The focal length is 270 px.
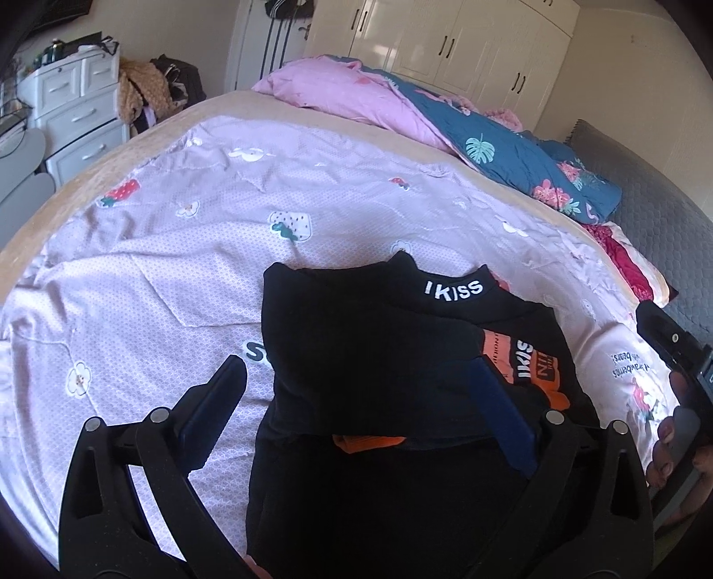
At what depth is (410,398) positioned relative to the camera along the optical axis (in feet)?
0.69

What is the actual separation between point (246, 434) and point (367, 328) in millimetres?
143

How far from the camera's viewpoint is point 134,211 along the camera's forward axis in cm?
27.5

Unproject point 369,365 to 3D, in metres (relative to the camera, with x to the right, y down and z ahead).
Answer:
(0.011, 0.069, 0.224)

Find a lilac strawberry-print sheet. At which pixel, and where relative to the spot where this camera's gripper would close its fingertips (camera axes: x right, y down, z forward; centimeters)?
(178,275), offset (-17.9, -4.3, 10.4)

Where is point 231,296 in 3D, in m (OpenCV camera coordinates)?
(-0.120, 0.012, 0.245)

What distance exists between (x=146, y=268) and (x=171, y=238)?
4.8 cm

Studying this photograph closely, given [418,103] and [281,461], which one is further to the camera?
[418,103]

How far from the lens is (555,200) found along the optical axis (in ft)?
2.93

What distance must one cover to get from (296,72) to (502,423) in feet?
4.04

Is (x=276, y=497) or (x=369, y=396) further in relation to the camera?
(x=369, y=396)

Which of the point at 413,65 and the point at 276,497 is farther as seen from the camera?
the point at 413,65

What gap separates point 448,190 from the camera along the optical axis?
1.937 ft

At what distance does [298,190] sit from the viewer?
15.68 inches

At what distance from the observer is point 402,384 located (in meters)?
0.22

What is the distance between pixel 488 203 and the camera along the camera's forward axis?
1.946 feet

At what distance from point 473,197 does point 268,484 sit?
2.157 feet

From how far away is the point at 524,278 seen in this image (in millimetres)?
429
